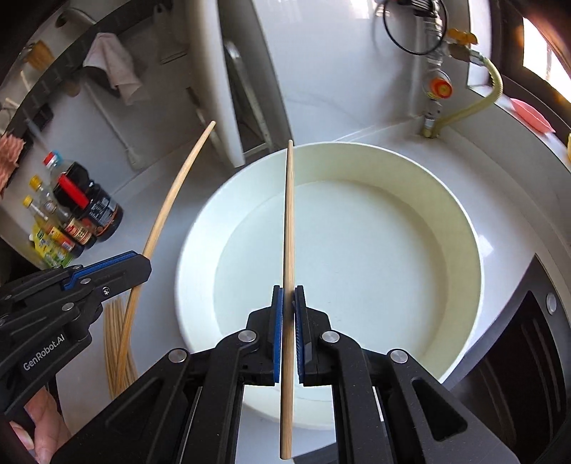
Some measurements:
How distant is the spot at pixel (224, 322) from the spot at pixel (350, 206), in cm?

Around 20cm

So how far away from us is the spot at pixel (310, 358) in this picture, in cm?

Around 7cm

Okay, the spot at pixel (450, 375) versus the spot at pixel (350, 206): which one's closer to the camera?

The spot at pixel (450, 375)

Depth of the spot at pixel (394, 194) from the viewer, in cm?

Around 25cm

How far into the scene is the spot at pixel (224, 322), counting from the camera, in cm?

Around 22cm

